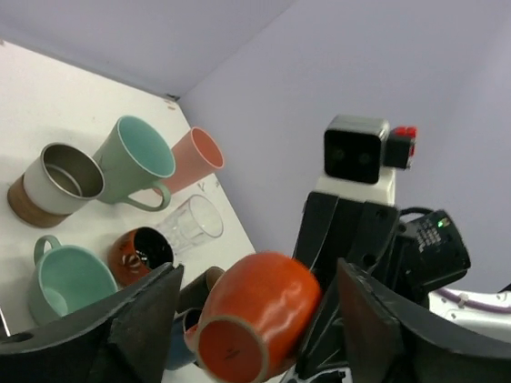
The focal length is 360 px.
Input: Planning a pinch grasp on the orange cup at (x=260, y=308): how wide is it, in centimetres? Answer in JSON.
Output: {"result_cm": 5.0}
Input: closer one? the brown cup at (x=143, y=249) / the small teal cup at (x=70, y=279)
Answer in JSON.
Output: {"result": "small teal cup"}
